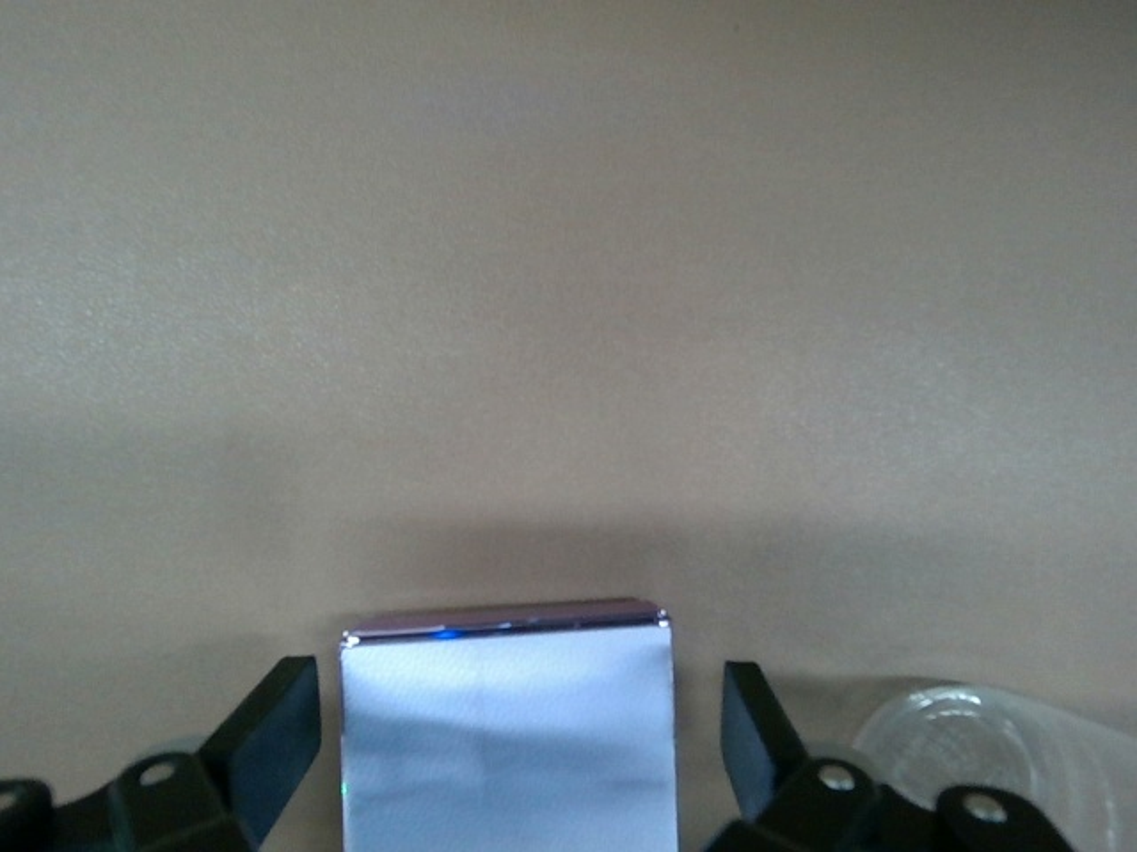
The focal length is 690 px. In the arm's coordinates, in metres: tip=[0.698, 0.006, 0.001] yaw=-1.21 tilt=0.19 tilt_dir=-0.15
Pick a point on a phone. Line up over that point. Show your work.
Phone: at (510, 735)
Spot straight below the gripper: (527, 678)
Offset right in the image ≈ -0.004 m
Offset up in the image ≈ -0.009 m
Image right, in the arm's axes = (cos(yaw), sin(yaw)) = (cos(-1.21), sin(-1.21)) = (0.353, -0.936)
Image up, in the arm's axes = (-sin(yaw), cos(yaw)) = (0.936, 0.353)
Move = offset right × image right + offset up × image up = -0.004 × (0.353, -0.936) + (-0.009) × (0.936, 0.353) = (-0.010, 0.001) m
Goal = tip + move = (0.698, 0.006) + (-0.010, 0.001) = (0.688, 0.007) m
Length of the move = √((-0.010)² + 0.001²) = 0.010 m
Lined up before the move (within 0.02 m)? 0.010 < 0.02, so yes
